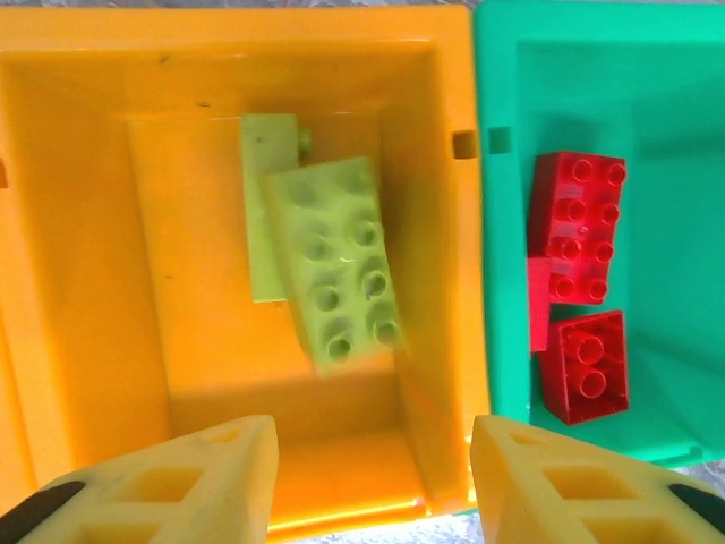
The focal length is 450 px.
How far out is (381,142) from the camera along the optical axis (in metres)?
0.18

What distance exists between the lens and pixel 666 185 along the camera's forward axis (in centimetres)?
19.0

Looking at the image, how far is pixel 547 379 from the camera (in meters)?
0.20

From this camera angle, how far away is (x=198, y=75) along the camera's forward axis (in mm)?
116

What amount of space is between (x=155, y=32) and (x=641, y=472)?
0.13m

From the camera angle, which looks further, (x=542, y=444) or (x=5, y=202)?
(x=5, y=202)

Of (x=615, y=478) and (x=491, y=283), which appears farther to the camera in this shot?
(x=491, y=283)

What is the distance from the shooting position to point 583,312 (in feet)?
0.68

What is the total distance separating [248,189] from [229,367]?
81 millimetres

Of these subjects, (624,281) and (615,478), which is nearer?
(615,478)

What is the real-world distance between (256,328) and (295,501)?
0.07m

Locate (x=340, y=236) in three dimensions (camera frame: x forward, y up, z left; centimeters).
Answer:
(14.4, 1.2, 0.9)

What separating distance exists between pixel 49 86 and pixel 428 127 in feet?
0.32

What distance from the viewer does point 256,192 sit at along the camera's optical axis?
0.493ft

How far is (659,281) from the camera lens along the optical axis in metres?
0.20

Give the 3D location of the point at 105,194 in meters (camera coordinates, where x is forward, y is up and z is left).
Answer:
(0.141, 0.025, 0.084)

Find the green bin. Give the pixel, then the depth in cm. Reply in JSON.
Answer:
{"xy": [680, 227], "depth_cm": 18.6}

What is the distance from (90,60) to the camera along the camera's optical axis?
100mm
